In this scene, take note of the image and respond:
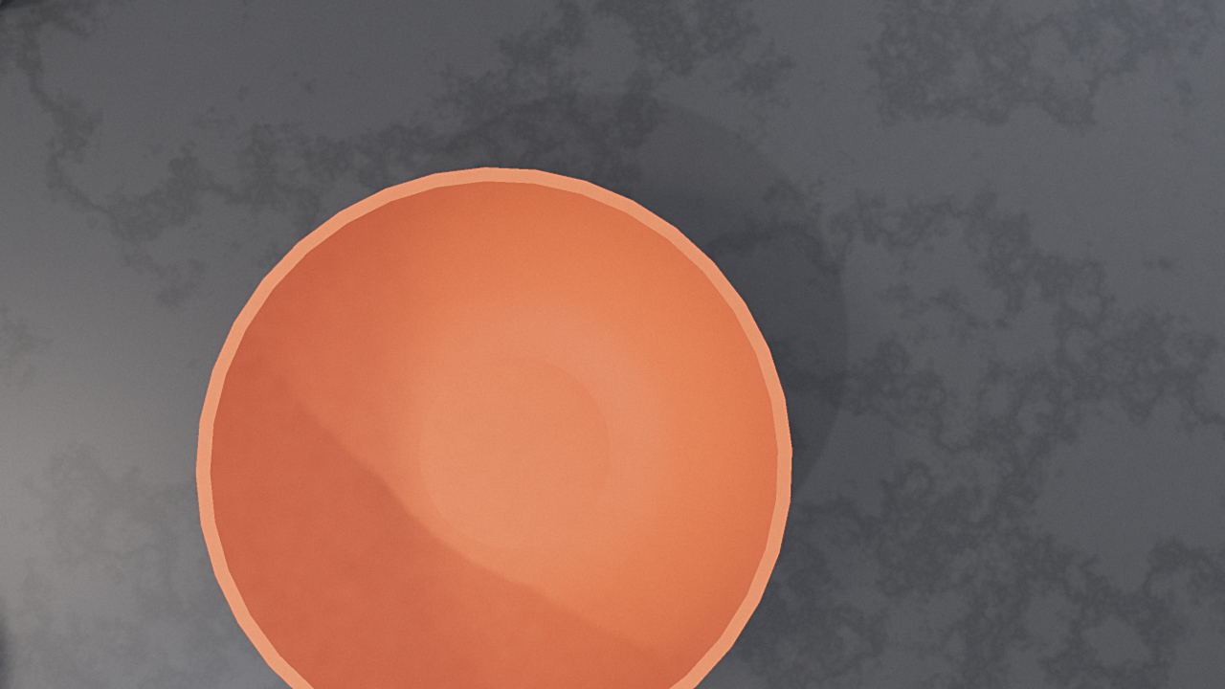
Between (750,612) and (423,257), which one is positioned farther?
(423,257)

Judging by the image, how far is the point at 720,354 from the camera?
0.232 metres

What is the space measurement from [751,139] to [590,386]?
0.080 meters

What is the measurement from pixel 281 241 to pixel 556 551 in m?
0.110

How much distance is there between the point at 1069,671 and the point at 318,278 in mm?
214

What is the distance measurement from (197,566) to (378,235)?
10.4cm

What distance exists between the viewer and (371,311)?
0.244 metres

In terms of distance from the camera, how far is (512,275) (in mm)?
250

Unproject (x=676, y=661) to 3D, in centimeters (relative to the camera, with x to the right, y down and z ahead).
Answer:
(1.4, 7.0, 21.8)

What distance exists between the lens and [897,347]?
263 millimetres

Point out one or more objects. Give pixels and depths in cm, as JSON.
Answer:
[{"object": "bowl", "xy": [494, 446], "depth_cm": 25.7}]

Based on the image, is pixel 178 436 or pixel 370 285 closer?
pixel 370 285

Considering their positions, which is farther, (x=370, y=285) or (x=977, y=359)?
(x=977, y=359)

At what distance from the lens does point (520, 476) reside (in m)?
0.256

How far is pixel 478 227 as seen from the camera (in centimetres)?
23.6

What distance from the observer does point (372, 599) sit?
9.47 inches

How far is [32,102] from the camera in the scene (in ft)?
0.875

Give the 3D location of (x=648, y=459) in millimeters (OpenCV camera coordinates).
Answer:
(9, 30, 255)
